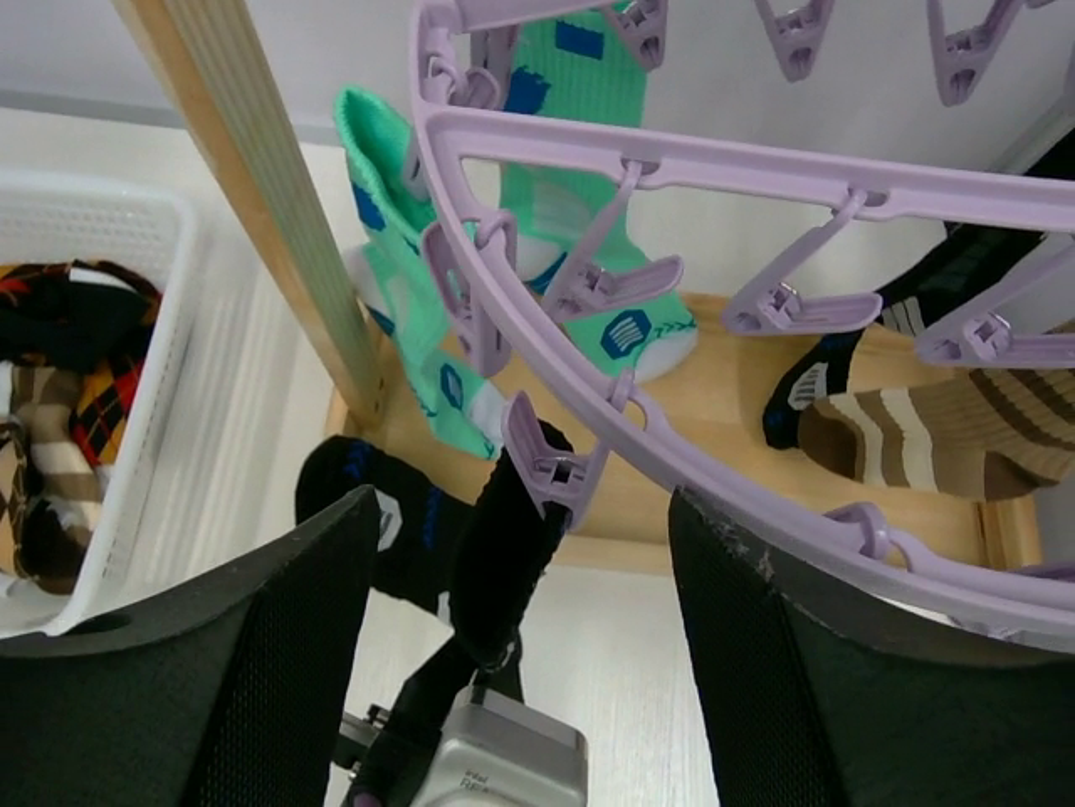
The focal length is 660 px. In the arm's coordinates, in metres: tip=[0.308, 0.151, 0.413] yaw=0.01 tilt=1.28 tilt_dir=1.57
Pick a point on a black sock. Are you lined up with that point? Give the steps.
Black sock: pixel (504, 537)
Where the gripper would land, going straight down: (514, 546)
Offset right in the picture: about -0.003 m
Offset up in the picture: about 0.003 m
Picture right, in the arm's axes = (cos(yaw), sin(yaw)) = (cos(0.01), sin(0.01)) = (1.000, 0.010)
Picture up, in the arm's axes = (-sin(yaw), cos(yaw)) = (-0.010, 1.000)
Move = offset right * picture right + offset up * picture up = -0.003 * (1.000, 0.010) + 0.003 * (-0.010, 1.000) = (-0.003, 0.003) m
New position = tip + move = (0.308, 0.151) + (-0.003, 0.003) = (0.305, 0.154) m
Length of the move = sqrt((-0.003)^2 + 0.003^2) = 0.004 m
Lined up (within 0.02 m)? 0.004 < 0.02, so yes
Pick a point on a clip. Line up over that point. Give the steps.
Clip: pixel (546, 469)
Where the gripper would land, going straight down: (514, 546)
Offset right in the picture: about 0.008 m
Offset up in the picture: about 0.019 m
Picture right, in the arm's axes = (cos(yaw), sin(yaw)) = (cos(0.01), sin(0.01)) = (1.000, 0.010)
Picture up, in the arm's axes = (-sin(yaw), cos(yaw)) = (-0.010, 1.000)
Move = offset right * picture right + offset up * picture up = 0.008 * (1.000, 0.010) + 0.019 * (-0.010, 1.000) = (0.008, 0.019) m
New position = tip + move = (0.308, 0.151) + (0.008, 0.019) = (0.316, 0.170) m
Length of the move = sqrt(0.008^2 + 0.019^2) = 0.021 m
Lined up to begin with (within 0.02 m)? 0.021 >= 0.02, so no
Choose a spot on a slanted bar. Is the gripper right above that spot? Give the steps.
Slanted bar: pixel (269, 202)
Where the gripper would land, going straight down: (514, 546)
Offset right in the picture: about -0.106 m
Offset up in the picture: about 0.151 m
Picture right, in the arm's axes = (cos(yaw), sin(yaw)) = (cos(0.01), sin(0.01)) = (1.000, 0.010)
Picture up, in the arm's axes = (-sin(yaw), cos(yaw)) = (-0.010, 1.000)
Move = offset right * picture right + offset up * picture up = -0.106 * (1.000, 0.010) + 0.151 * (-0.010, 1.000) = (-0.108, 0.150) m
New position = tip + move = (0.308, 0.151) + (-0.108, 0.150) = (0.200, 0.301) m
Length of the move = sqrt((-0.108)^2 + 0.150^2) = 0.185 m
Lined up (within 0.02 m)? 0.185 >= 0.02, so no
